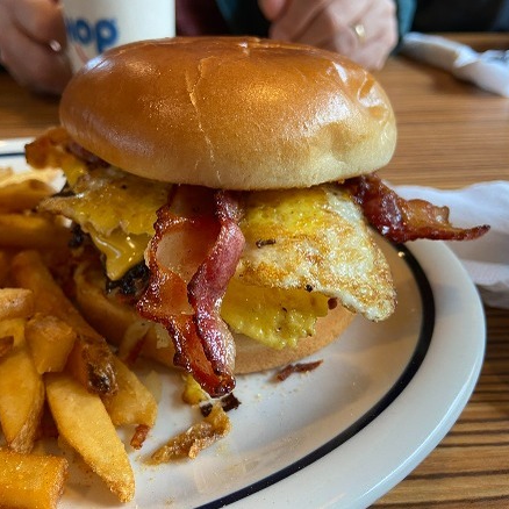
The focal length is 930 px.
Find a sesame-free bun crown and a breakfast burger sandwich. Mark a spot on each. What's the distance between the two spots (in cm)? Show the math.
Sesame-free bun crown: at (230, 112), depth ≈ 30.8 cm
Breakfast burger sandwich: at (229, 201), depth ≈ 31.5 cm
Difference in the image plane ≈ 2.9 cm
Depth difference = 31.5 − 30.8 = 0.7 cm
Distance = √(difference in the image plane² + depth difference²) = √(2.9² + 0.7²) = 3.0 cm
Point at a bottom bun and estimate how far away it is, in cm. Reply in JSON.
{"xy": [160, 343], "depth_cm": 32.6}
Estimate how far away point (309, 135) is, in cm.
31.1
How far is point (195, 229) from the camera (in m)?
0.307
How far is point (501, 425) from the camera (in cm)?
31.0
